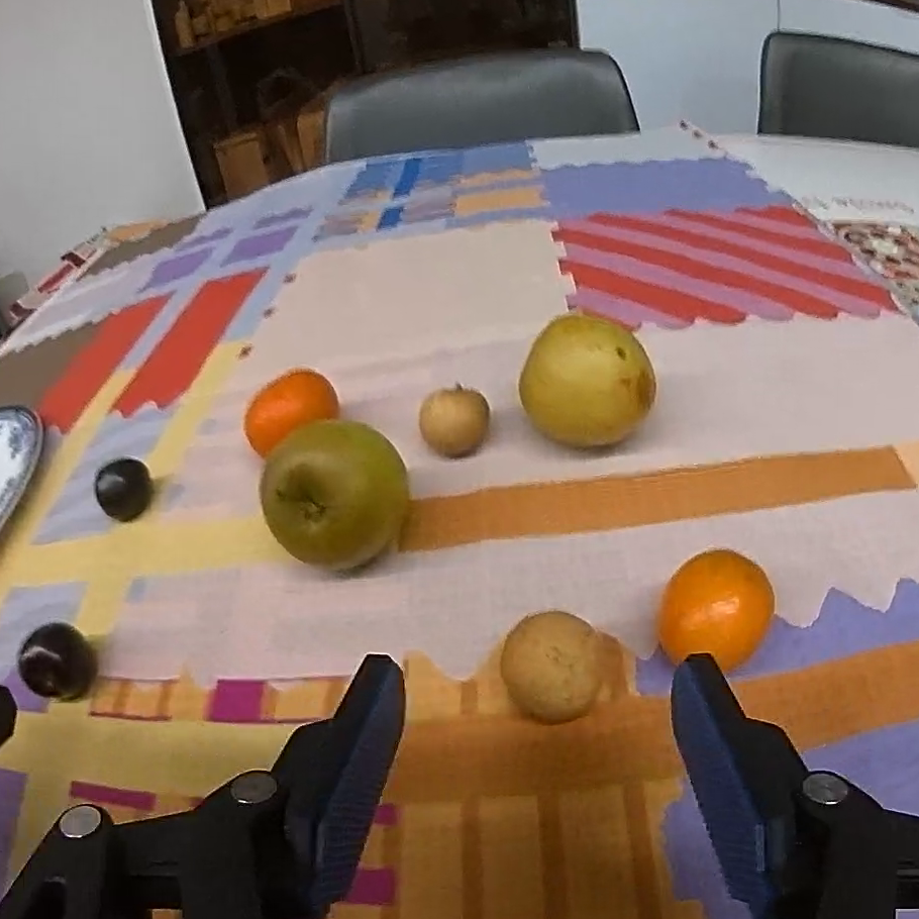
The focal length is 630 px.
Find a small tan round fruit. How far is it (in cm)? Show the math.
Location: (558, 664)
Edge pixels: (520, 621), (594, 704)
Apparent size = sqrt((594 - 520)**2 + (704 - 621)**2) = 111 px
Real size ~ 2.9 cm
Depth = focal length * real size / apparent size = 630 * 2.9 / 111 = 16.5 cm
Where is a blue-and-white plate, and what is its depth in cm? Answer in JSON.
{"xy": [9, 440], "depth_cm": 28.6}
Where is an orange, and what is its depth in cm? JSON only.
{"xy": [716, 609], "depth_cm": 15.3}
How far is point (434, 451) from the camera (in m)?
0.243
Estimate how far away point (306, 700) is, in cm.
17.1
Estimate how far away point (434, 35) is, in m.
1.038
